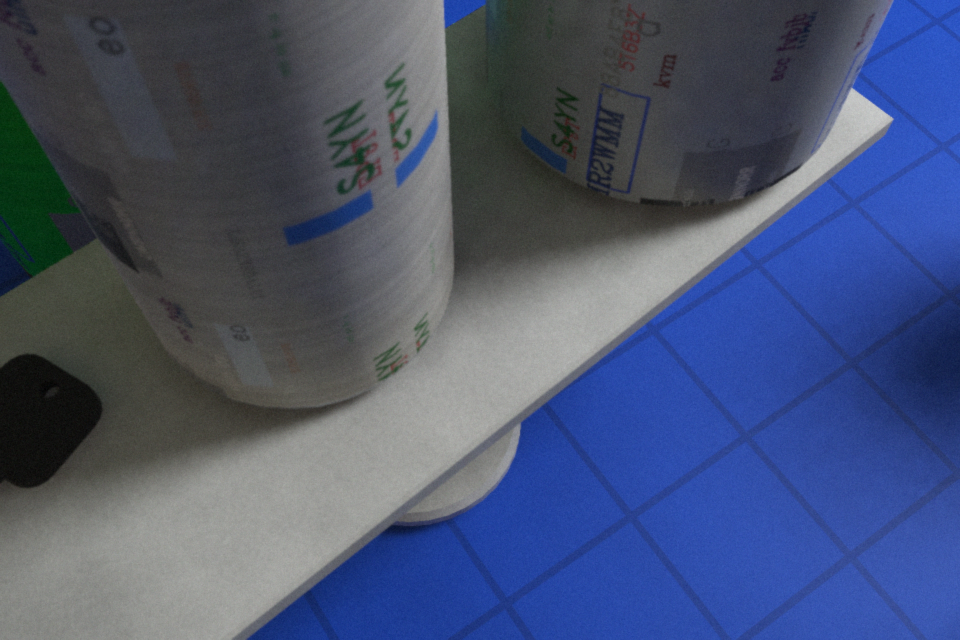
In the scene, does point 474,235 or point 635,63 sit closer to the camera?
point 635,63

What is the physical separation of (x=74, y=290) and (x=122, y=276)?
5.0 cm

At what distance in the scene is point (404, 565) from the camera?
282mm

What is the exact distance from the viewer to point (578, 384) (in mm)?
310

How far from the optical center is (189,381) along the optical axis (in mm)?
205

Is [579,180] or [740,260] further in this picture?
[740,260]

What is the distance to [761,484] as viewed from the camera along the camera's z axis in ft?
0.964

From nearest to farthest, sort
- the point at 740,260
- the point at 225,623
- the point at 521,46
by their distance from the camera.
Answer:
1. the point at 225,623
2. the point at 521,46
3. the point at 740,260

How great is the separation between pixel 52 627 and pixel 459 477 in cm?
12.9

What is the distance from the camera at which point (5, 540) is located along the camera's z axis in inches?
7.41

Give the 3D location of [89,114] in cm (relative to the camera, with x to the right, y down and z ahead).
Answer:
(-4.8, -2.6, 12.2)

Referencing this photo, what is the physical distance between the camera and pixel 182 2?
105 millimetres

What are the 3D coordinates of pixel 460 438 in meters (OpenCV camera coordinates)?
(-0.004, 0.024, 0.199)

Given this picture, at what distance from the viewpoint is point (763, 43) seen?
0.176 m

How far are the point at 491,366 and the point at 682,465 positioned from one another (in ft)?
0.370

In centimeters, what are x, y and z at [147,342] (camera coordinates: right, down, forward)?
(-7.1, 0.5, 20.9)

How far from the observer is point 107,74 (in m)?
0.114

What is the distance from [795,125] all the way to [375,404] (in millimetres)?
104

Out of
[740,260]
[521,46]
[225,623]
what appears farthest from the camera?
[740,260]

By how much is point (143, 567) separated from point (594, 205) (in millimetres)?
123

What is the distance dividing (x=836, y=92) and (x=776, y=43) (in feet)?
0.110

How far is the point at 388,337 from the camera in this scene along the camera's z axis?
187 mm
